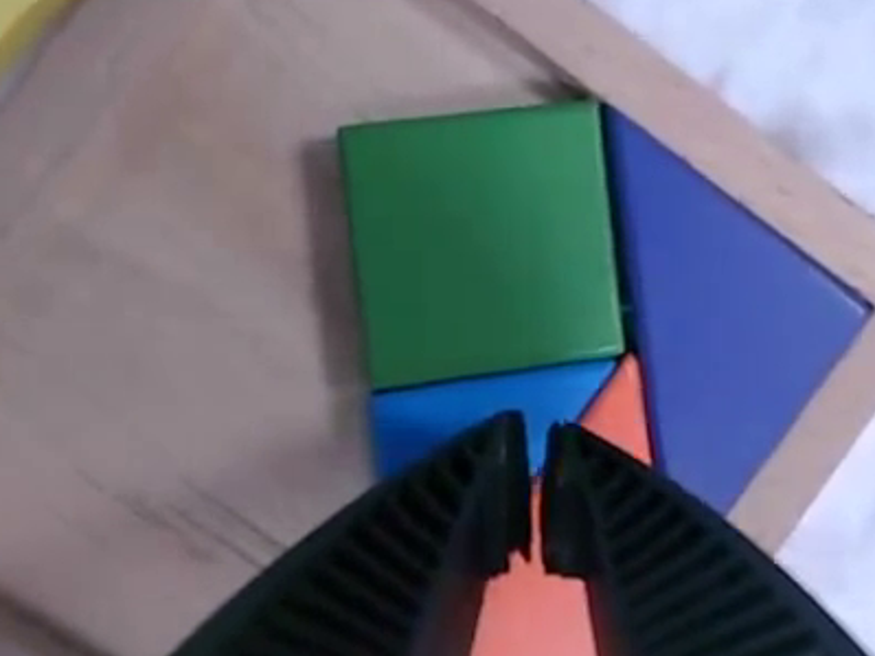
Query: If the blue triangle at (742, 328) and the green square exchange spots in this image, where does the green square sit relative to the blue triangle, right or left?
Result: right
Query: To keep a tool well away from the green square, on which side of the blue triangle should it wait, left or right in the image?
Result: right
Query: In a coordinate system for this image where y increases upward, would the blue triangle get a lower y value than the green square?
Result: yes
